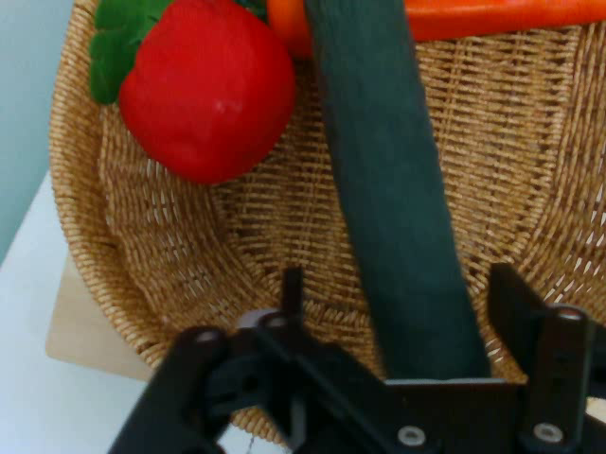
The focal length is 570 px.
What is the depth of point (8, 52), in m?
0.326
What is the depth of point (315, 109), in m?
0.296
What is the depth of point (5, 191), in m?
0.326
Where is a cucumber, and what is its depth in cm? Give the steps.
Location: (388, 188)
Endpoints: (340, 202), (442, 177)
Span in pixels = √((442 - 340)² + (202 - 177)²) = 105 px
Physical span ≈ 3.4 cm
Depth = focal length · physical span / span in pixels = 570 · 3.4 / 105 = 18.5 cm
